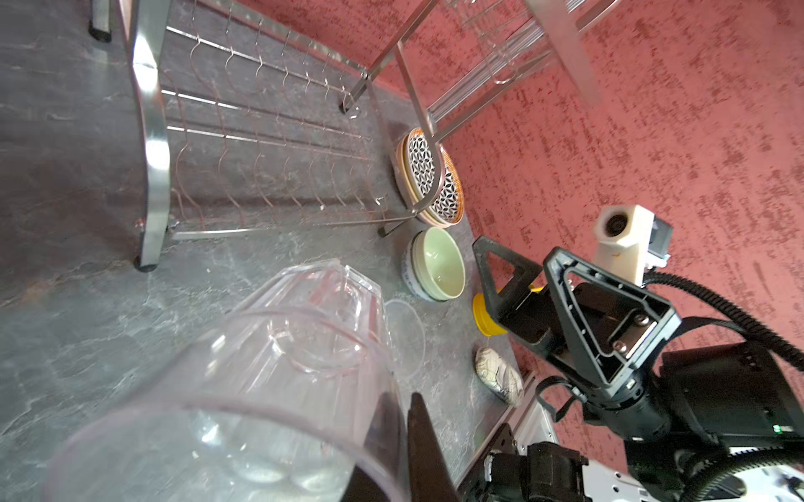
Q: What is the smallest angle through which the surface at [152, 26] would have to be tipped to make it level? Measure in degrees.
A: 89 degrees.
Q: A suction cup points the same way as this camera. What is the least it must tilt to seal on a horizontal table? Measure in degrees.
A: 51 degrees.
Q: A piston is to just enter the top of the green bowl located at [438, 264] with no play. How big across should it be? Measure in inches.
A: 4 inches.
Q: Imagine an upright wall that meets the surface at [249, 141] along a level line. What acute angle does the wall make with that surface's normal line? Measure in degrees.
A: 2 degrees.
